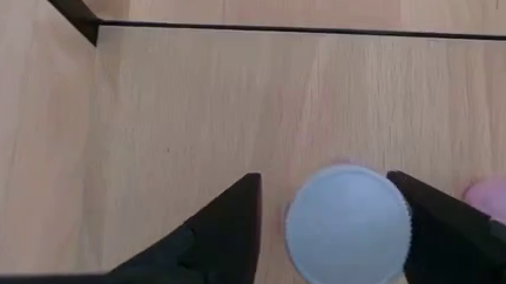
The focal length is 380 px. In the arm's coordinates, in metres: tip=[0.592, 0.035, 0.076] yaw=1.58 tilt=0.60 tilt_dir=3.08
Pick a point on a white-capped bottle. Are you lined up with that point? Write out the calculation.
White-capped bottle: pixel (346, 231)
Going straight down, the gripper lands at: (328, 190)
Offset right in the picture ≈ -0.001 m
Offset up in the picture ≈ -0.010 m
Picture right, in the arm's axes = (cos(yaw), sin(yaw)) = (cos(1.58), sin(1.58)) = (-0.009, 1.000)
Picture up, in the arm's axes = (-sin(yaw), cos(yaw)) = (-1.000, -0.009)
Move = offset right × picture right + offset up × picture up = -0.001 × (-0.009, 1.000) + (-0.010) × (-1.000, -0.009) = (0.010, -0.001) m
Goal = tip + move = (0.592, 0.035) + (0.010, -0.001) = (0.602, 0.034) m
Length of the move = √(0.010² + (-0.001)²) = 0.010 m
Lined up (within 0.02 m)? 0.010 < 0.02, so yes
